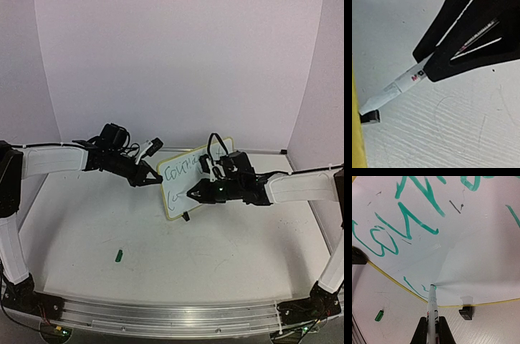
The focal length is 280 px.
What depth does the camera see the point at (462, 139) at?
A) 32cm B) 21cm C) 14cm D) 48cm
A)
What's the depth to the table at (471, 160)?
A) 15cm B) 32cm C) 67cm D) 7cm
B)
how far away is the point at (517, 114) from the camera in this shot
A) 21cm B) 70cm C) 38cm
C)
Please report the distance between the lens and the point at (386, 122).
A) 17cm B) 73cm C) 28cm D) 45cm
C)
what is distance between the point at (398, 97) and the table at (471, 160)
A) 8cm B) 5cm C) 11cm D) 4cm
C)
How do the point at (390, 130) and the point at (377, 6) compare, which is closer to the camera?
A) the point at (390, 130) B) the point at (377, 6)
A)
What's the range from the camera to the point at (398, 97)?
A) 30cm B) 64cm
A)
